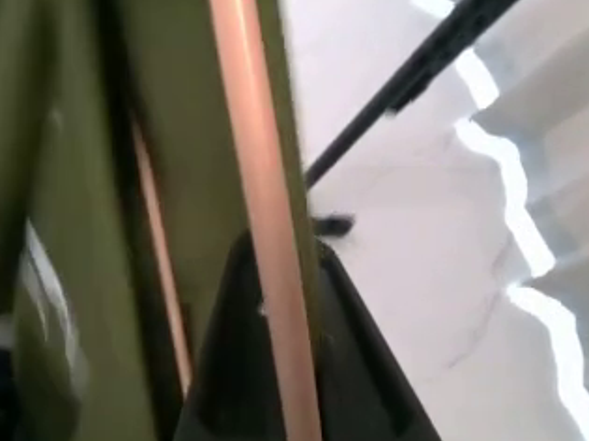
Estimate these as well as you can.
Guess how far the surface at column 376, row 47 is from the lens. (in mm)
1519 mm
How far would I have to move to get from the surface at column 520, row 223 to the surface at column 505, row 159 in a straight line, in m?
0.162 m
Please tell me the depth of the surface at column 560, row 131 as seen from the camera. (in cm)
141.2 cm
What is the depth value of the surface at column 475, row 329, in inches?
51.6 in
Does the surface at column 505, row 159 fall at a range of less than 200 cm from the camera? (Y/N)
Y
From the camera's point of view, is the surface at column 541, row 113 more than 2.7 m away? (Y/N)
N
